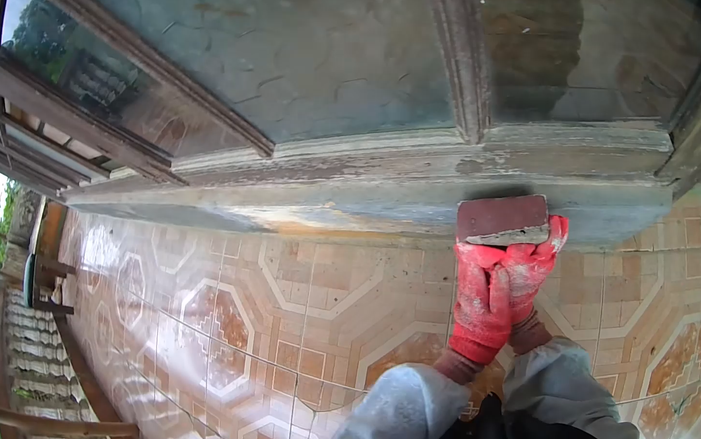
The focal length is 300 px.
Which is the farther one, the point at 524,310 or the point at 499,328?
the point at 524,310

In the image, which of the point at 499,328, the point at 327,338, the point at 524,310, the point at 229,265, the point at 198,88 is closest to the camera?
the point at 198,88

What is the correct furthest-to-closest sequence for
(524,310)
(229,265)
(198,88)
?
(229,265) > (524,310) > (198,88)

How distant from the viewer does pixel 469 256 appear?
318mm

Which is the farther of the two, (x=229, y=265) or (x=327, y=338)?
(x=229, y=265)

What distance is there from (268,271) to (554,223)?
0.61 m

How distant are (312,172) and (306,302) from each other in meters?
0.38

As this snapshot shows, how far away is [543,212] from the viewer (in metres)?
0.25

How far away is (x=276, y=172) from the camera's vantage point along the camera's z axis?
0.36 metres

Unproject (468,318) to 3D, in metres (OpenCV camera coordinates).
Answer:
(0.141, 0.120, 0.323)

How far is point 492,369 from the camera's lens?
0.45 meters

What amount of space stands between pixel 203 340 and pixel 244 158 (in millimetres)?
656

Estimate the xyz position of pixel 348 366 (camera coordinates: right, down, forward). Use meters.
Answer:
(-0.004, 0.298, 0.555)

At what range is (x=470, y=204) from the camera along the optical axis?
0.29 m

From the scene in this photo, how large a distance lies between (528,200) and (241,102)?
29.6 centimetres

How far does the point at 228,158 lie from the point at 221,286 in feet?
1.75

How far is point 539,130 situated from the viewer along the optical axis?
20.1 centimetres

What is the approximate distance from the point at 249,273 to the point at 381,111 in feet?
2.00

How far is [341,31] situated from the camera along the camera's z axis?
155 mm

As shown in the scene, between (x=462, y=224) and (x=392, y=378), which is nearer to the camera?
(x=462, y=224)

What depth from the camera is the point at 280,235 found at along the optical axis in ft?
2.30

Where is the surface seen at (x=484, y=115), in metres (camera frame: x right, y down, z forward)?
(0.104, -0.079, 0.203)

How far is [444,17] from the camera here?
12.2cm
